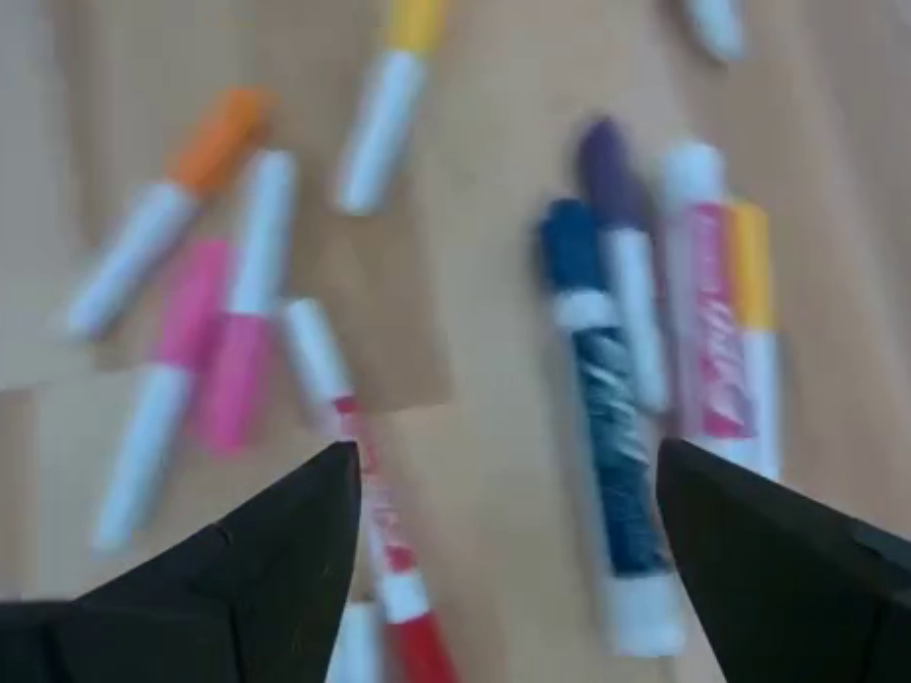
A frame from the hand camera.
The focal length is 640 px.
Prompt: Sideways adjustment for the blue marker at (605, 420), in cm?
Response: It's 3.0 cm to the right.

Prompt: How far from the camera would you say the blue marker at (605, 420) is, in cm?
Response: About 16.4 cm from the camera.

